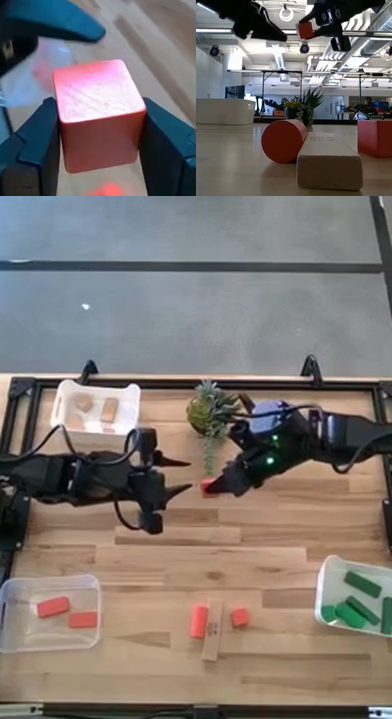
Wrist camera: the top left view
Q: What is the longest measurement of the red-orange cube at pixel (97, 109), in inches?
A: Around 1.6 inches long.
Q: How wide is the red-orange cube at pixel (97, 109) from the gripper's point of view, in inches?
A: Approximately 1.1 inches.
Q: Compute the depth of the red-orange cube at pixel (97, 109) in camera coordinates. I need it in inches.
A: It's roughly 3.5 inches from the lens.
